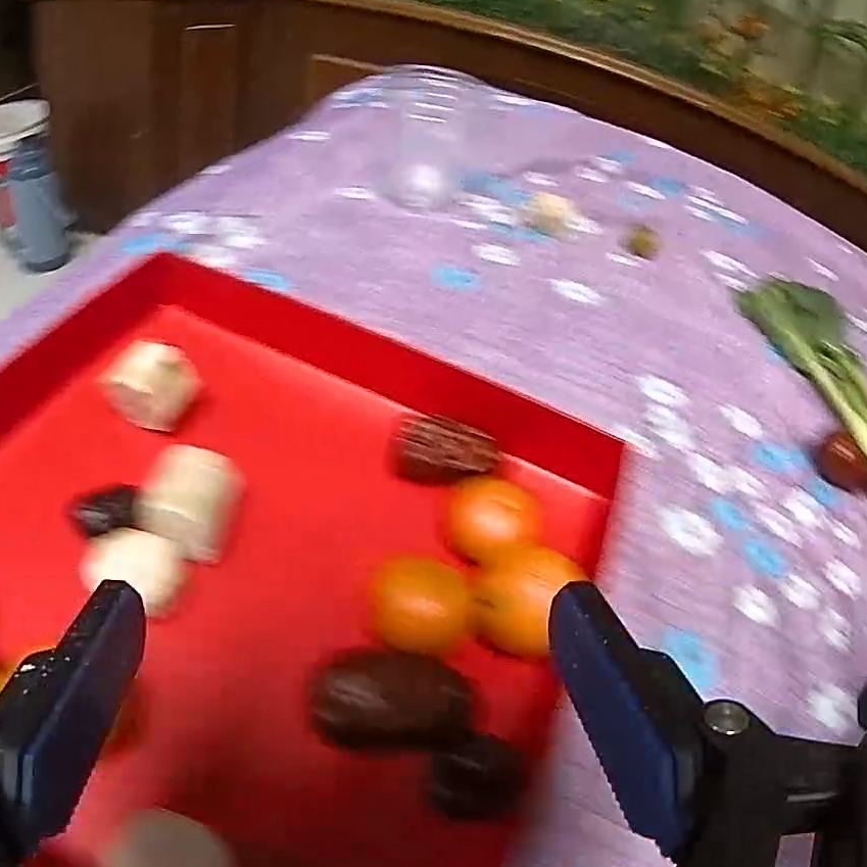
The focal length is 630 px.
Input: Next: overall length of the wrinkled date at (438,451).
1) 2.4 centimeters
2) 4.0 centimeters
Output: 2)
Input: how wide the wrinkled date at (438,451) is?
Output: 2.5 centimeters
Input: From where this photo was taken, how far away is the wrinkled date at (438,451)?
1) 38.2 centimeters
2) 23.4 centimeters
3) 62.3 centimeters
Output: 2)
